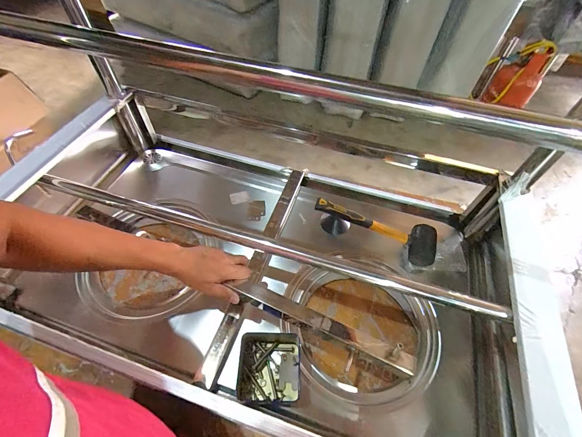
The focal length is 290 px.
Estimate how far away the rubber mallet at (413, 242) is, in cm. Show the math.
Opposite edges: (321, 220), (437, 249)
True size: about 31.0 cm
Size in pixels = sqrt((437 - 321)^2 + (249 - 220)^2) = 120 px
Depth = focal length * true size / size in pixels = 290 * 31.0 / 120 = 74.9 cm
